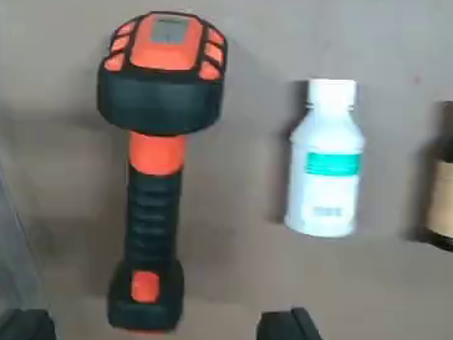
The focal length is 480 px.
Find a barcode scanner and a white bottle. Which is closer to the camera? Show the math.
Barcode scanner: at (163, 65), depth ~ 25.0 cm
White bottle: at (326, 140), depth ~ 29.8 cm
Comparison: 25.0 < 29.8
Answer: barcode scanner
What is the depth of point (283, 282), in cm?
36.0
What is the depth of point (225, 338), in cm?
37.0
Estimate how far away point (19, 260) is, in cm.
36.0
